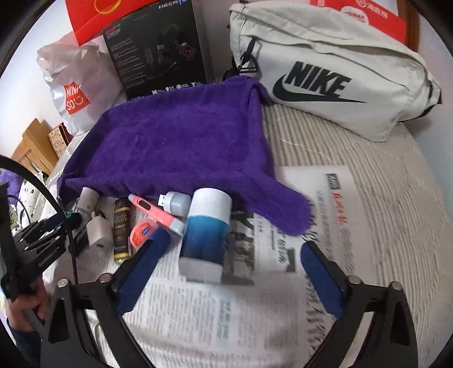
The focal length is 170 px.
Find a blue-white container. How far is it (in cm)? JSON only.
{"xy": [209, 212], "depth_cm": 13.6}
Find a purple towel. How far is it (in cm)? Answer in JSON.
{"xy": [187, 139], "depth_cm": 23.2}
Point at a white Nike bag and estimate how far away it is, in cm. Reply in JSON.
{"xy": [323, 63], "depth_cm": 16.2}
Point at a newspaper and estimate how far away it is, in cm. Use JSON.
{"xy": [266, 316], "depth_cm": 11.3}
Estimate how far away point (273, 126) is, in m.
0.238
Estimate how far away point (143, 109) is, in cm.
29.2
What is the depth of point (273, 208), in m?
0.145
